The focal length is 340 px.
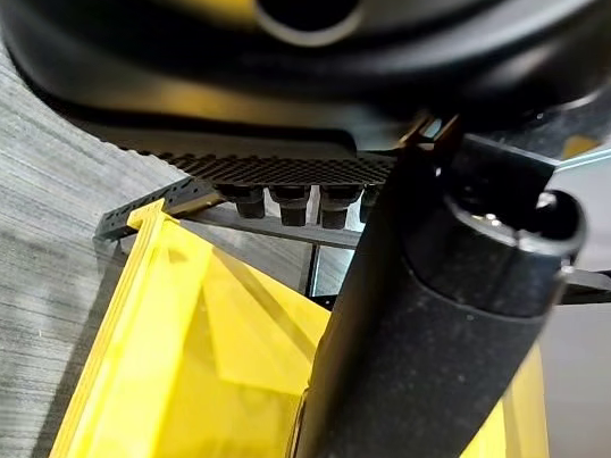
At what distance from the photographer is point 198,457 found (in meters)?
0.430

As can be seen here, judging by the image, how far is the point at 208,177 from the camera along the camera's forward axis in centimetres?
9.8

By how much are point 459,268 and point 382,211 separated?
0.019 meters

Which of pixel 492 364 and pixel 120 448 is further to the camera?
pixel 120 448

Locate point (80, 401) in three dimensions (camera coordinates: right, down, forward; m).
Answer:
(-0.253, 0.195, 0.391)

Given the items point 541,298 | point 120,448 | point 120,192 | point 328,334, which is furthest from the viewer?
point 120,192

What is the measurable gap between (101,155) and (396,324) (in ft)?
2.246

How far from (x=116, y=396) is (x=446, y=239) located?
1.477ft

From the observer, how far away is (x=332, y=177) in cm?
9.3

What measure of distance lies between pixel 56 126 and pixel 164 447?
0.513 m

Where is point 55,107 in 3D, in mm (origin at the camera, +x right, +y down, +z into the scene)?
(-46, -22, 66)

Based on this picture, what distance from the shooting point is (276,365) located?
0.530 m

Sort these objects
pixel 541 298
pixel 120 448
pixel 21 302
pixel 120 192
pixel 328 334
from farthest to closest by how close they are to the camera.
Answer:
1. pixel 120 192
2. pixel 21 302
3. pixel 120 448
4. pixel 328 334
5. pixel 541 298

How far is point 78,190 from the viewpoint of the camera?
588mm

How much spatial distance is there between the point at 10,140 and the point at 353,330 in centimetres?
65.8

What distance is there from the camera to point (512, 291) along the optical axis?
2.27 inches

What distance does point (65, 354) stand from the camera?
0.533 meters

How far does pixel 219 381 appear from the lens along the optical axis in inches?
18.39

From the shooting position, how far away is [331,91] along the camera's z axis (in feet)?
0.178

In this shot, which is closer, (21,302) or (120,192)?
(21,302)

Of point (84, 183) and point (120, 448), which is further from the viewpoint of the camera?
point (84, 183)

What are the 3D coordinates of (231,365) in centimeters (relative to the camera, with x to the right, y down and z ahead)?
(-10.5, 19.4, 48.4)
